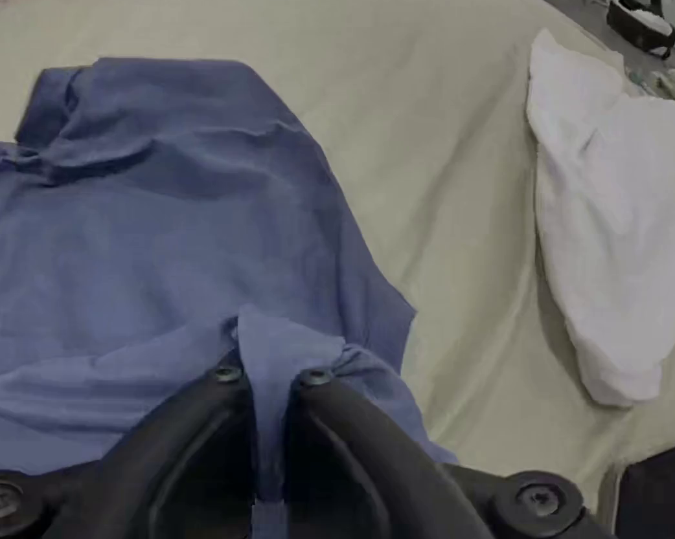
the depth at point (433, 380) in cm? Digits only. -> 18.2
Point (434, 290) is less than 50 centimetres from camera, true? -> Yes
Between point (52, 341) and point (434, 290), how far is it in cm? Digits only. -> 21.3
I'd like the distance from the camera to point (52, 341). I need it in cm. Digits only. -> 15.9
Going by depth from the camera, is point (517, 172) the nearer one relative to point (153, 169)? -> No
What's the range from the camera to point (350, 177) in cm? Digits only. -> 23.9
